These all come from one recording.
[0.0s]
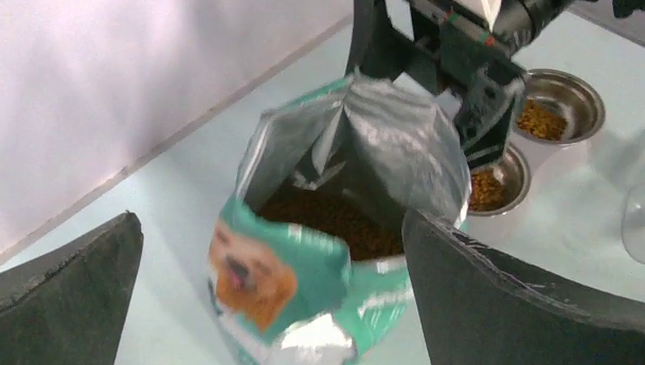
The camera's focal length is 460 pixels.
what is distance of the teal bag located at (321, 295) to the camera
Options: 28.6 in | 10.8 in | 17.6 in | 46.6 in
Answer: 10.8 in
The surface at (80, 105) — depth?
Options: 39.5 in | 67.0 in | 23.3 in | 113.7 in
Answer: 23.3 in
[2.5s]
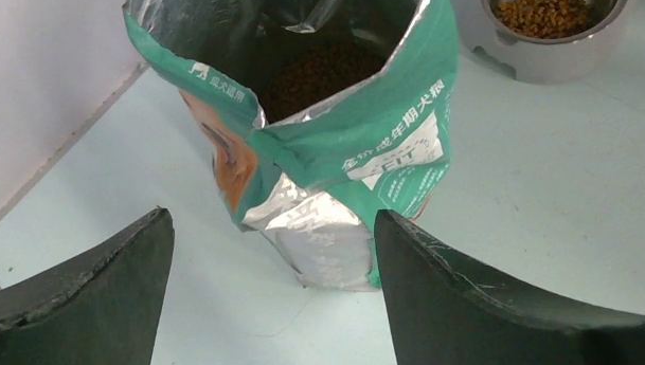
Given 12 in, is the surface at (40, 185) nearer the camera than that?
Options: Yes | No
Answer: No
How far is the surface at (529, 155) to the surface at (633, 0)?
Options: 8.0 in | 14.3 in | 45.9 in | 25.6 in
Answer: 8.0 in
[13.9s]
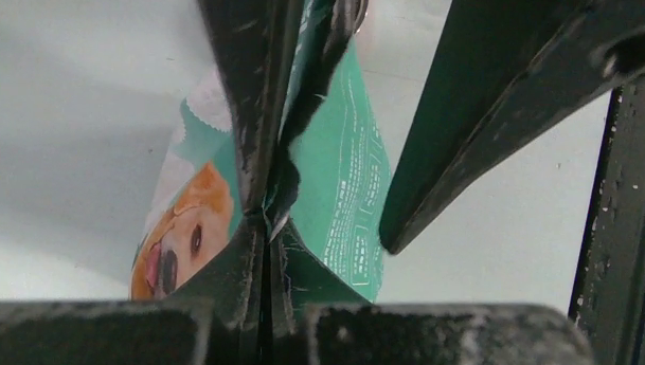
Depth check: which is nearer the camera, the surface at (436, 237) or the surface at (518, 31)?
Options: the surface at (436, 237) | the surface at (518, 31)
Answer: the surface at (518, 31)
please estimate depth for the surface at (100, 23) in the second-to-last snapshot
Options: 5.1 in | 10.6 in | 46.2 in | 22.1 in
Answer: 22.1 in
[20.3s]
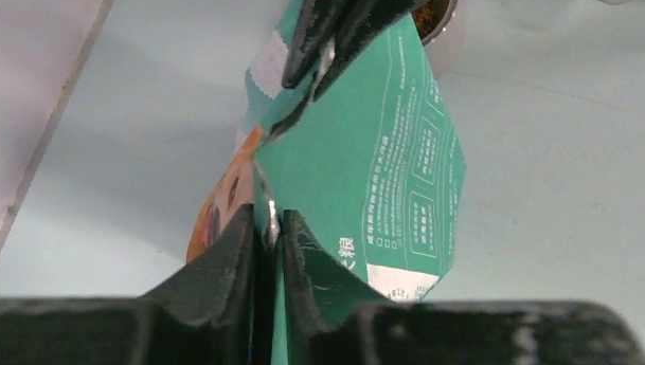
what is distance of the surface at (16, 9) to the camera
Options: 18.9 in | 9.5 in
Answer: 18.9 in
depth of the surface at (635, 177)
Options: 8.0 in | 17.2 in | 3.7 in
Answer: 17.2 in
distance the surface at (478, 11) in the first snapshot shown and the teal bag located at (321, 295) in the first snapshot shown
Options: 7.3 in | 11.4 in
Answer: 7.3 in
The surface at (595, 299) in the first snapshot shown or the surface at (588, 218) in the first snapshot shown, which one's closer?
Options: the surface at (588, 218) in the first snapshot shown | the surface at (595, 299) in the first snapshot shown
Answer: the surface at (595, 299) in the first snapshot shown
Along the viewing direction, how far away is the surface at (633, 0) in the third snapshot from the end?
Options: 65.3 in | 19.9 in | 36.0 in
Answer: 19.9 in
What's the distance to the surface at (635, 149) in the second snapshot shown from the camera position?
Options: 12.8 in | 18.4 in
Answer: 18.4 in
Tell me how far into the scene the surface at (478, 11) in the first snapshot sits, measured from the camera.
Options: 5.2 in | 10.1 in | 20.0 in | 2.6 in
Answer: 10.1 in
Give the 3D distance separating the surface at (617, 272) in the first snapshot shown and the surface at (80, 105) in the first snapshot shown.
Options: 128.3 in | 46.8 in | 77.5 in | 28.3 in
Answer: 28.3 in
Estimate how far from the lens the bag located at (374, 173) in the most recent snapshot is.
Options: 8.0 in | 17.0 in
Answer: 8.0 in
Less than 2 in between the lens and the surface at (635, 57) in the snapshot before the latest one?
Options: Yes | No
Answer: No
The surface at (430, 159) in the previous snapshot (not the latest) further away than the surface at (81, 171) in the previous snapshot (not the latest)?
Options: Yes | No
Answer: No
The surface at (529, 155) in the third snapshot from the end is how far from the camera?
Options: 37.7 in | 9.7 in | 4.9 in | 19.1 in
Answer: 19.1 in
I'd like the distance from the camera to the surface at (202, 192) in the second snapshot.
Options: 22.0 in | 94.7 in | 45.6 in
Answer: 22.0 in
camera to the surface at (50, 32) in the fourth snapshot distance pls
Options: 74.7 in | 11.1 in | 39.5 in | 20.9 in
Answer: 20.9 in
